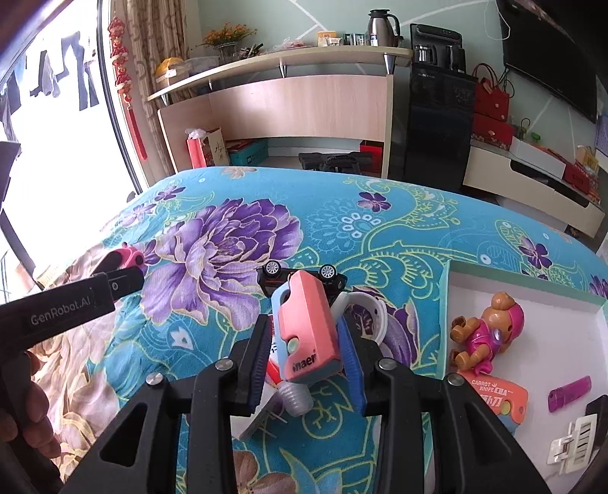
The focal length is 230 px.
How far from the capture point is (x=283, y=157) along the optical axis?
1591 mm

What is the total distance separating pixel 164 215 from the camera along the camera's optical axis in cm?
32.4

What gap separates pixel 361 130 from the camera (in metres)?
1.155

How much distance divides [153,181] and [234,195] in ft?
4.292

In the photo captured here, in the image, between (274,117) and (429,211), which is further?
(274,117)

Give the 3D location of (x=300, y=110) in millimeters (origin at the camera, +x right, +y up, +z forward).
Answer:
(-13, 894, 1176)

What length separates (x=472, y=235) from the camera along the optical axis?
22.7 cm

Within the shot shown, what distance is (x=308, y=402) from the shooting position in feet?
0.412

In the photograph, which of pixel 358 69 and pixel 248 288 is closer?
pixel 248 288

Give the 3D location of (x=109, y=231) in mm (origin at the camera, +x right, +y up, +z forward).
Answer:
(-336, 52, 300)

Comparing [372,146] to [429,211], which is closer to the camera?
[429,211]

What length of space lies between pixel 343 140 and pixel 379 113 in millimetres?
354

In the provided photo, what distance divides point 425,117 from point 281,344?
1160 mm

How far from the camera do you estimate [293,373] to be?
0.110 metres

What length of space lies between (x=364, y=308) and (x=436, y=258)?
0.099 metres

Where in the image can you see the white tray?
[531,288]

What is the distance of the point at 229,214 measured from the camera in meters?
0.301

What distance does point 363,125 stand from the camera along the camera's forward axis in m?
1.126
